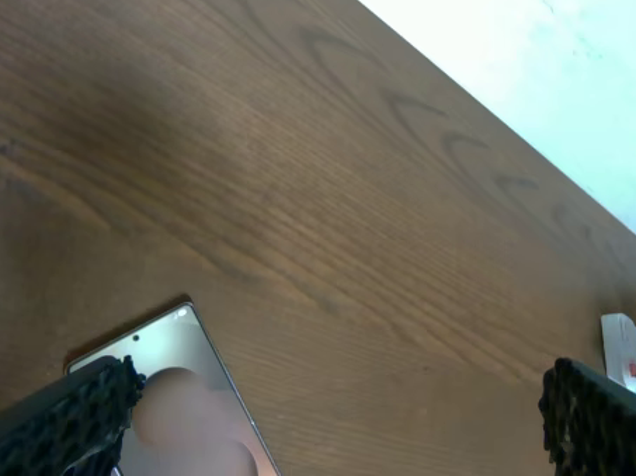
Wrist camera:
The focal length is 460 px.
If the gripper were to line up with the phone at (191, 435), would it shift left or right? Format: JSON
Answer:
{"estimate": "left"}
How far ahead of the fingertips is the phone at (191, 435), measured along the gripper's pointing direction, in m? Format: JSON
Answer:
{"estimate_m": 0.113}
